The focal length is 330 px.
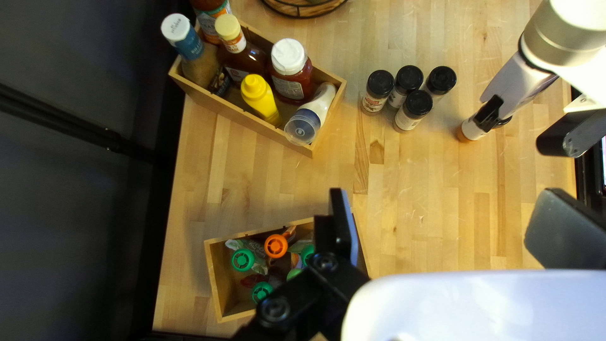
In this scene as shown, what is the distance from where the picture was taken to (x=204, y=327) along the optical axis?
23.97 inches

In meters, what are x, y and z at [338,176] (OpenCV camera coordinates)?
(0.072, -0.003, 0.641)

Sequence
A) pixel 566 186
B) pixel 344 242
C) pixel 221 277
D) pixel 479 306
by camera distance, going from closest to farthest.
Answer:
pixel 479 306 < pixel 344 242 < pixel 221 277 < pixel 566 186

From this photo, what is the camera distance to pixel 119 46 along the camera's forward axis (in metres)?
0.72

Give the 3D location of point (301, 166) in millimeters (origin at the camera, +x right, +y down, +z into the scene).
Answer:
(1, -23, 648)

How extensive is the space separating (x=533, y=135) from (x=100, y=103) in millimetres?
856

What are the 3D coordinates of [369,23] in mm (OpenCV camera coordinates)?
(142, -320, 689)

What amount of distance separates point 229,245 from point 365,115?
36.4cm

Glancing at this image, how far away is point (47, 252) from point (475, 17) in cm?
91.5

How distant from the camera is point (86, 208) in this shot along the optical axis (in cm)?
64.4

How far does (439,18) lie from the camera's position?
0.68m

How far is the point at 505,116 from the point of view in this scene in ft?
1.53

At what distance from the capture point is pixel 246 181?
2.130ft

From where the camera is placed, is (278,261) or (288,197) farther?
(288,197)

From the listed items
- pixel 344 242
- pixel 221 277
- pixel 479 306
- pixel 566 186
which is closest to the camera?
pixel 479 306

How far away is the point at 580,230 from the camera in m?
0.12

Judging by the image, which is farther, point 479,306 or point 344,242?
point 344,242

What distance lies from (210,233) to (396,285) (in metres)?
0.60

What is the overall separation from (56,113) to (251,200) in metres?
0.37

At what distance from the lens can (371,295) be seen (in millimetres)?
77

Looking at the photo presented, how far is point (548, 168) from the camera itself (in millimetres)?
623

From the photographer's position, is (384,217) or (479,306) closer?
(479,306)

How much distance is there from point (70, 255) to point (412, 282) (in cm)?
70.7
